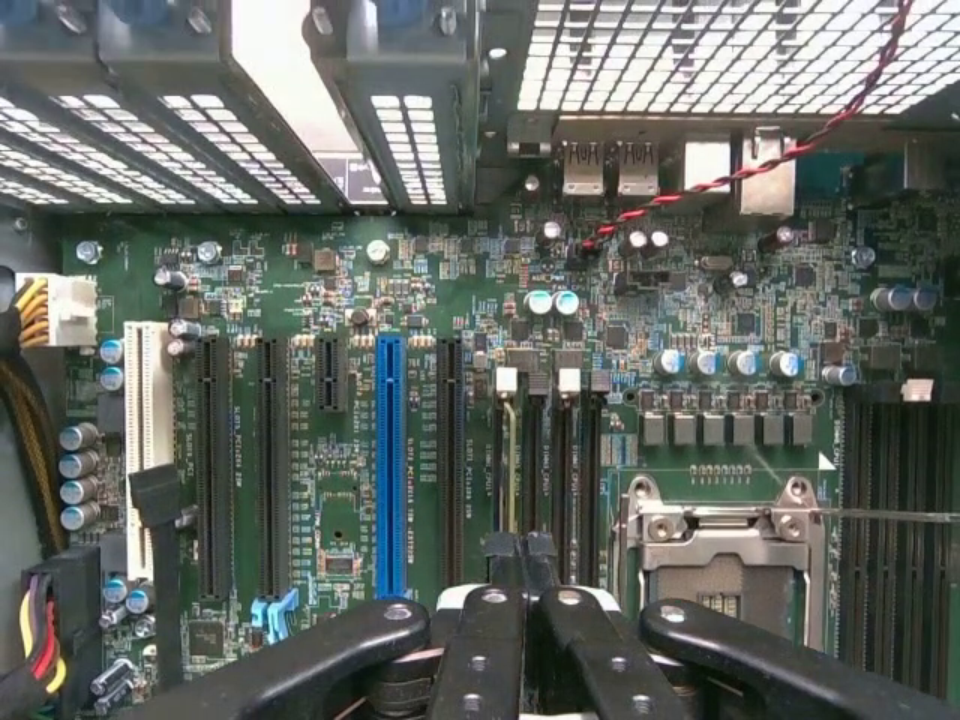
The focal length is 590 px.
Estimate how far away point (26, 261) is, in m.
0.20
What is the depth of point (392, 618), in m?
0.10
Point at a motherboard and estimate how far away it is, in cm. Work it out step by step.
Pixel: (371, 393)
Endpoints: (75, 451), (949, 441)
Size in the image = sqrt((949 - 75)**2 + (451 - 441)**2) = 874 px
Real size ~ 30.9 cm
Distance from the camera = focal length * real size / size in the image = 590 * 30.9 / 874 = 20.9 cm
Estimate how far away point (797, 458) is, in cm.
20.9
